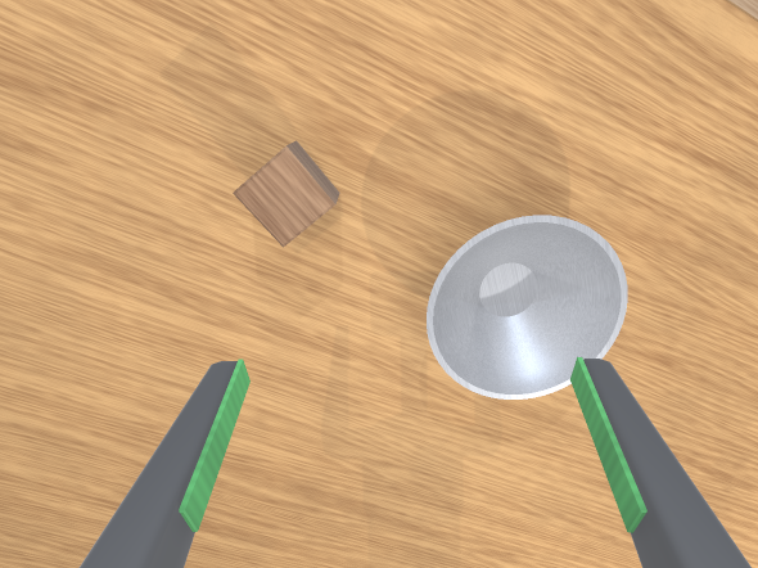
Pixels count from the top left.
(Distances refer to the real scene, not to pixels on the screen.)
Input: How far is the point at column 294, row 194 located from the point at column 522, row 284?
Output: 0.17 m
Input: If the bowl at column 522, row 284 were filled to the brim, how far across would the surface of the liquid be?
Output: 0.12 m
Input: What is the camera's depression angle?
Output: 68°
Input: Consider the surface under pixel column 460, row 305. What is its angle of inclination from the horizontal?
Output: 43°
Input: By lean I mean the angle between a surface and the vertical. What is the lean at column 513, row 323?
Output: 51°
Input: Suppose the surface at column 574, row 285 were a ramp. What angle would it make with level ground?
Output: 44°
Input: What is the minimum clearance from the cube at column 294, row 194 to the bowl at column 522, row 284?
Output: 0.07 m
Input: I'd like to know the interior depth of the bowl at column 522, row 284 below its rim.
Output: 0.04 m
